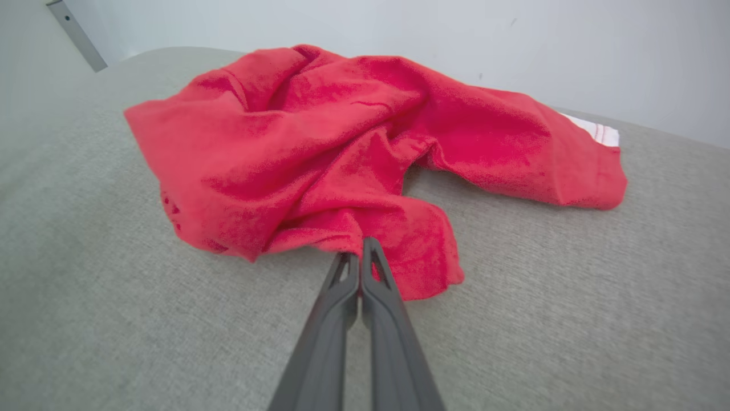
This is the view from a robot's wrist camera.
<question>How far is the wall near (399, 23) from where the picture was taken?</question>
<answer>20 inches</answer>
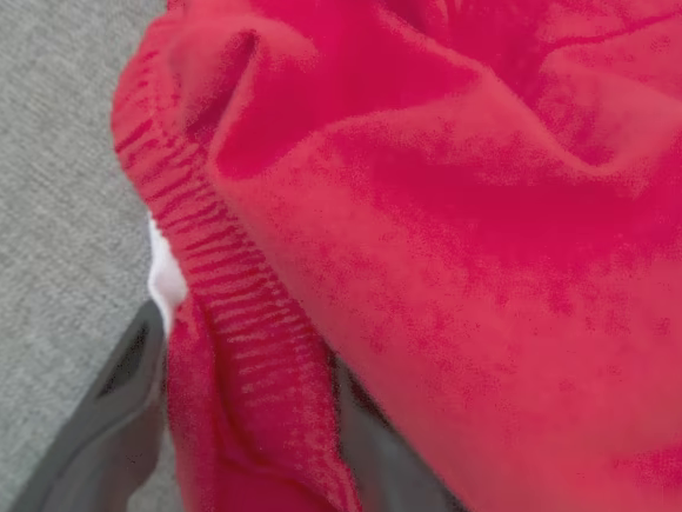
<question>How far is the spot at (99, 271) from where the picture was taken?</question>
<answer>4 inches</answer>
